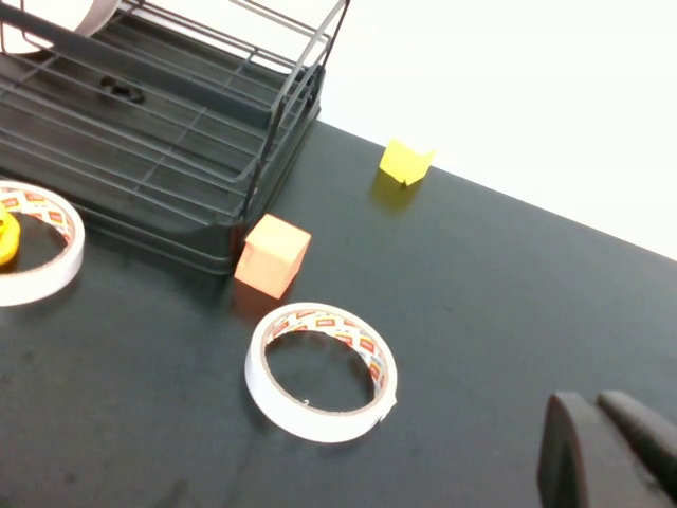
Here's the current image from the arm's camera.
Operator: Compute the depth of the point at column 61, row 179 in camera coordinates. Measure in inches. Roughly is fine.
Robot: Roughly 17 inches from the viewpoint.
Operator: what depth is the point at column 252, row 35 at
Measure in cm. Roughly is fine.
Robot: Its depth is about 65 centimeters.
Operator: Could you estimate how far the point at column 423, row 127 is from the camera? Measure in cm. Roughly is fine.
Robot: Its depth is about 66 centimeters.
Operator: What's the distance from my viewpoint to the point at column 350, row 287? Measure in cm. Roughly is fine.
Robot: It's about 48 centimeters away.
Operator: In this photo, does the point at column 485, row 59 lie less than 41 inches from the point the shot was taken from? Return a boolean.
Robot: true
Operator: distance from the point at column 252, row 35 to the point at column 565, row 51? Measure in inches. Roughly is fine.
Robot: That's roughly 12 inches.
